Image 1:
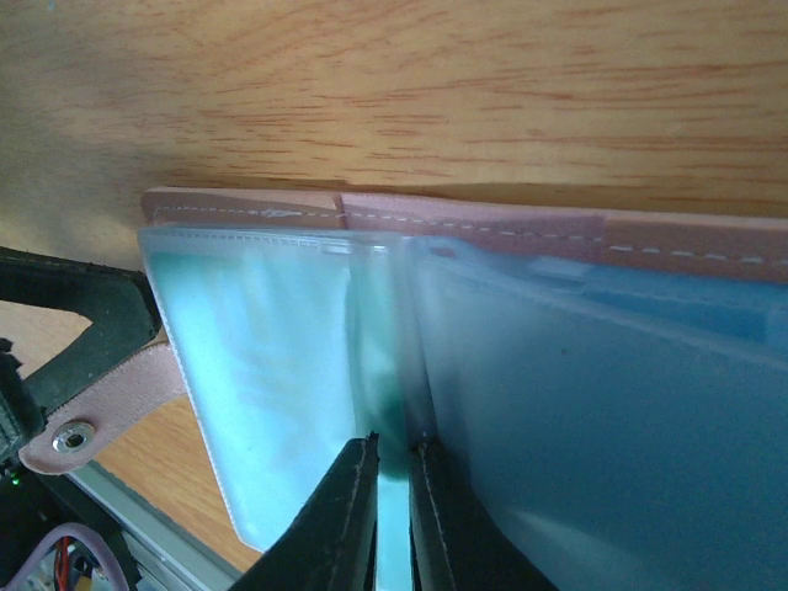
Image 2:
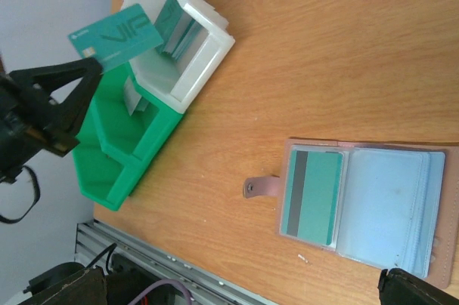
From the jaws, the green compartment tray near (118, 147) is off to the left as seen in the photo.
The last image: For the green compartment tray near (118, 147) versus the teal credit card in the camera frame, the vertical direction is down.
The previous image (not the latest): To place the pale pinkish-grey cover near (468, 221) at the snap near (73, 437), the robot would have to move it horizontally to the left in the image.
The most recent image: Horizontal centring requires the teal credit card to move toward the right.
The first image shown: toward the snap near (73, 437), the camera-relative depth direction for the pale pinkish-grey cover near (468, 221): farther
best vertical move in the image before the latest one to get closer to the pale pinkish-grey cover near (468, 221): up
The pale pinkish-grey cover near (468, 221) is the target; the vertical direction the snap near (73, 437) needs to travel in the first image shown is up.
